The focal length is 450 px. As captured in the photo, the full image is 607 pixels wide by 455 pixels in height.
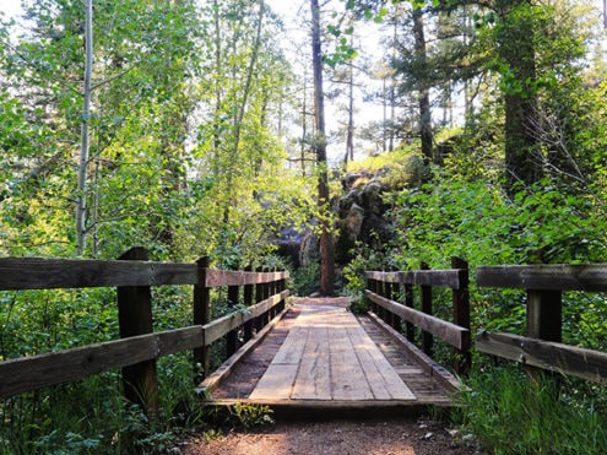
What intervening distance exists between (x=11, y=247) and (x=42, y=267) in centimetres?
388

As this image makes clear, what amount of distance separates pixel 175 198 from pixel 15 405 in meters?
4.36

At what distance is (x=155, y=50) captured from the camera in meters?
7.98

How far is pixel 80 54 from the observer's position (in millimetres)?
7730

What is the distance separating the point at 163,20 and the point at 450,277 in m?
6.50

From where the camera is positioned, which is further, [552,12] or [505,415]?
[552,12]

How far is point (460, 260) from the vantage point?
432 centimetres

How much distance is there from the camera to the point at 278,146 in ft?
39.6

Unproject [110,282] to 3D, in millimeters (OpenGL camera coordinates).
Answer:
(-1212, -348, -2885)

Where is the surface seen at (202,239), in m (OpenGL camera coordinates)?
(-2.10, -0.26, -9.57)

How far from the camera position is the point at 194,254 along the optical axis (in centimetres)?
932

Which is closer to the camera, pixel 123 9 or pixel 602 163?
pixel 123 9

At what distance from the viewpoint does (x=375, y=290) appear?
1090cm

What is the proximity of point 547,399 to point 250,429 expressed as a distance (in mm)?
2193

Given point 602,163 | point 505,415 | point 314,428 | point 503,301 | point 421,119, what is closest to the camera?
point 505,415

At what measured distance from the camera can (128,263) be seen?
3086mm

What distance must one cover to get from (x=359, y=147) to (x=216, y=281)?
3457 centimetres

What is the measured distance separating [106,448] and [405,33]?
1909 centimetres

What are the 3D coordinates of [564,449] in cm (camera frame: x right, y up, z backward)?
(132, -112, -228)

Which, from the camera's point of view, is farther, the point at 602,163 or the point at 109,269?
the point at 602,163

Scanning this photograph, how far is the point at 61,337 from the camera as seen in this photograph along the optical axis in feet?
12.4

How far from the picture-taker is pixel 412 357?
5623 millimetres

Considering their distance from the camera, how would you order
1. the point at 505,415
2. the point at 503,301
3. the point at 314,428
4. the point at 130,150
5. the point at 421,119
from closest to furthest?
1. the point at 505,415
2. the point at 314,428
3. the point at 503,301
4. the point at 130,150
5. the point at 421,119
